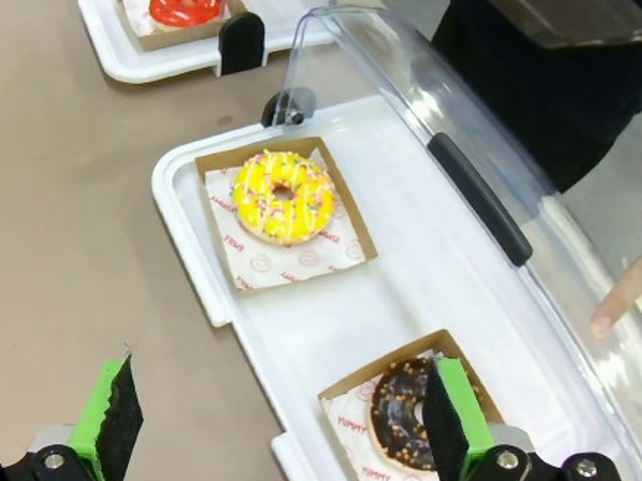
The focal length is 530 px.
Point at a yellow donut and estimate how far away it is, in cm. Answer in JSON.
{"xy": [279, 219], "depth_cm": 46.5}
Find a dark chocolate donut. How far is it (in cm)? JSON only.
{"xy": [401, 389], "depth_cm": 38.6}
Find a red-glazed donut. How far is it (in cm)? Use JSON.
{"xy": [182, 5], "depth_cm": 61.0}
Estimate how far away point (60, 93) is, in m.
0.56
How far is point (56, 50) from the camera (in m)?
0.59
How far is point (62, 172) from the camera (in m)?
0.50
